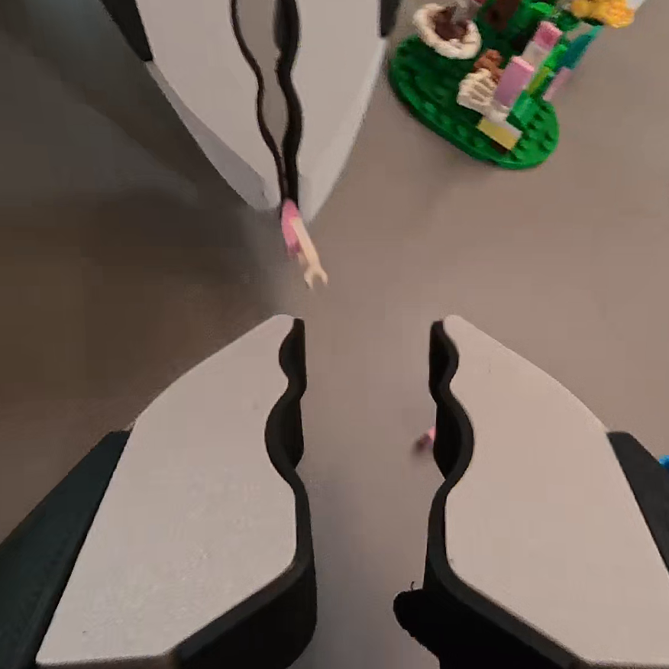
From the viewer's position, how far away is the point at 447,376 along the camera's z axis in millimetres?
108

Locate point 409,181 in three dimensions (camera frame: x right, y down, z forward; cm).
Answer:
(3.0, -5.8, 23.6)

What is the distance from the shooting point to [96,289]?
0.183 m

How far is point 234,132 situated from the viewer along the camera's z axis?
0.168 metres

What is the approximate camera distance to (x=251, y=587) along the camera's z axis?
0.070m

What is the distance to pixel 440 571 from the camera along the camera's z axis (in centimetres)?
7.1

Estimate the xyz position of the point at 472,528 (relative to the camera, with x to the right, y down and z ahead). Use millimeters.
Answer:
(18, 25, 76)

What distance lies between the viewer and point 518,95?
0.241 metres

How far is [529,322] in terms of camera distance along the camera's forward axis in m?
0.218

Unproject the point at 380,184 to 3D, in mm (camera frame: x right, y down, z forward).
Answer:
(19, -55, 232)

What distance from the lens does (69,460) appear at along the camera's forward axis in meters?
0.159

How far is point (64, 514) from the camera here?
8.1cm
